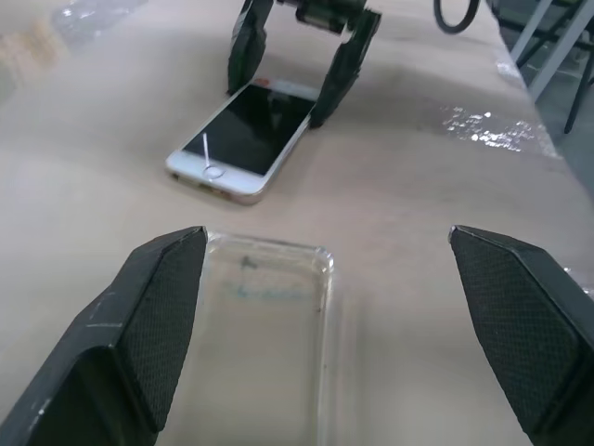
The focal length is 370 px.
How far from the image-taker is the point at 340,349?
0.132 metres

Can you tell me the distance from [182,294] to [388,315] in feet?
0.292

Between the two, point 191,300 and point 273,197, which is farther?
point 273,197

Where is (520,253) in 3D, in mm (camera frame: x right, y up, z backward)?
(46, -6, -74)

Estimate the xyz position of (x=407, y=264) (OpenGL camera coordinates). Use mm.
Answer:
(49, -18, -161)

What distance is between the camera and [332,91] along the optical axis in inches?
8.81

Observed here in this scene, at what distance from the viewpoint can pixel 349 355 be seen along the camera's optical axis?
13.1 centimetres

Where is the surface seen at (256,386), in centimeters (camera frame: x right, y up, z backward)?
(-1.3, -5.4, -12.0)

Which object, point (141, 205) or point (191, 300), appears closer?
point (191, 300)

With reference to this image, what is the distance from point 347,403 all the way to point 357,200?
100 mm

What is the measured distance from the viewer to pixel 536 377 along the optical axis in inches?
2.59

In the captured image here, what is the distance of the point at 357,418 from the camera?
0.117 metres

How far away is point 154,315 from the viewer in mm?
67

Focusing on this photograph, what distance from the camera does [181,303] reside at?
3.18 inches

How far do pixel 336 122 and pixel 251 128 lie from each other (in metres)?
0.056

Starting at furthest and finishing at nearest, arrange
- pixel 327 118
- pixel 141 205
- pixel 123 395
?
pixel 327 118, pixel 141 205, pixel 123 395

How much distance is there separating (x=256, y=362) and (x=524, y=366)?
8.3 cm

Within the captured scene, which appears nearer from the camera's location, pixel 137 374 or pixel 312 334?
pixel 137 374

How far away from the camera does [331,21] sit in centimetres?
22.6

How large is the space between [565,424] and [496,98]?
282 mm

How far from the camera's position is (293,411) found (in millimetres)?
116

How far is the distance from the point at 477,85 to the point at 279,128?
18.5 centimetres

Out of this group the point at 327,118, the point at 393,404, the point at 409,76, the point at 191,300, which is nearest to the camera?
the point at 191,300
